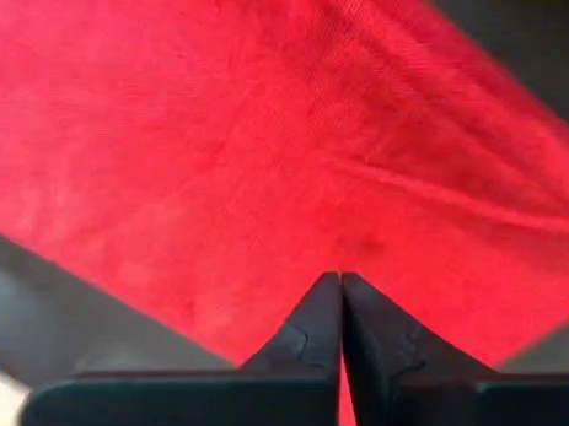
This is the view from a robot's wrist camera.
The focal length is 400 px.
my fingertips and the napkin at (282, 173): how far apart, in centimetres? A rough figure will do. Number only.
4
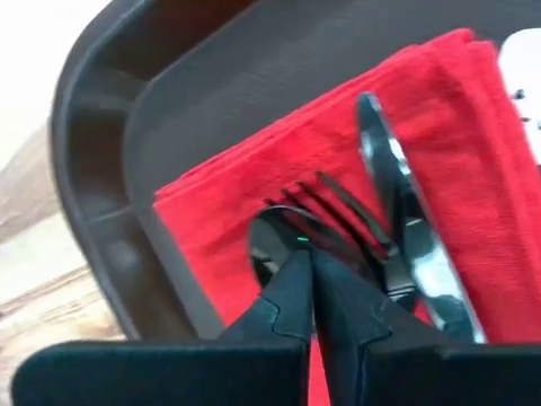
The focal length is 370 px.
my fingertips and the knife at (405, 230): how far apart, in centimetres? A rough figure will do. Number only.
3
